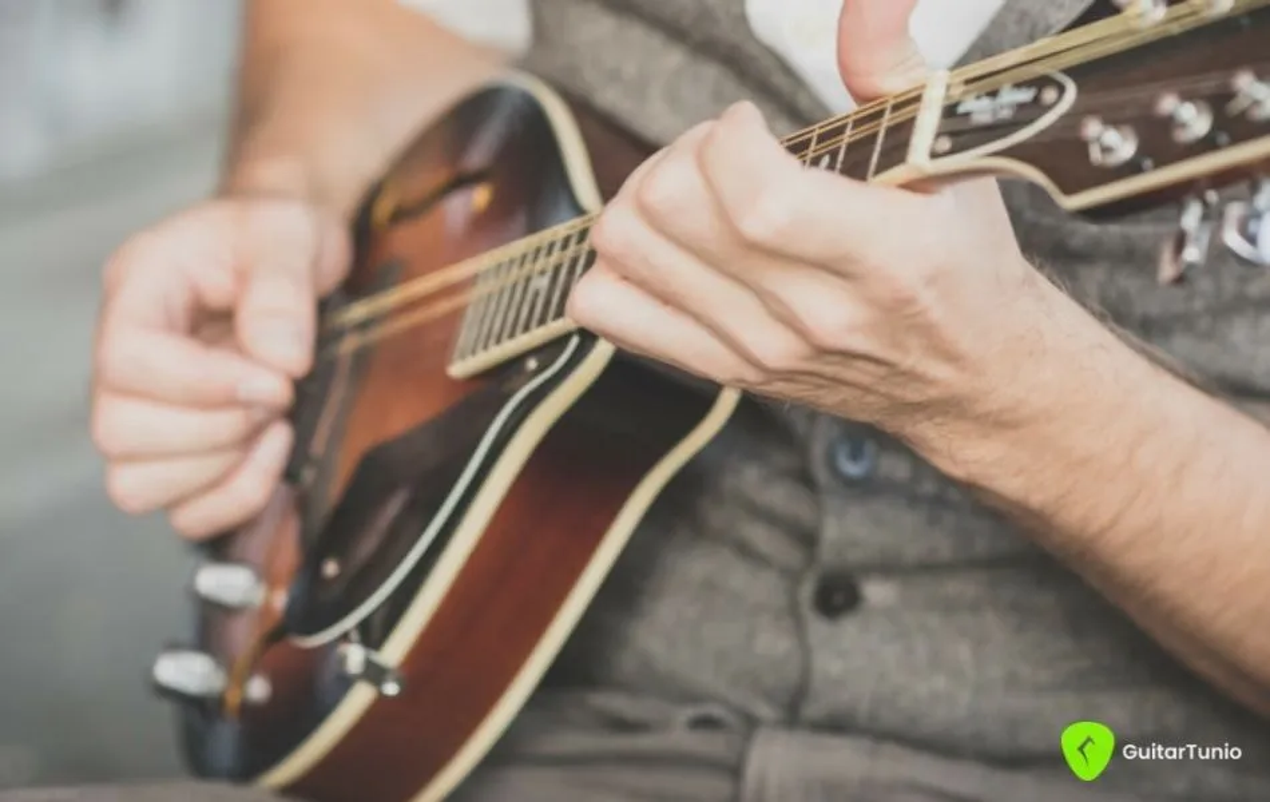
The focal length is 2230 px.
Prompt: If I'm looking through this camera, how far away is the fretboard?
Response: Close to 87.6 cm.

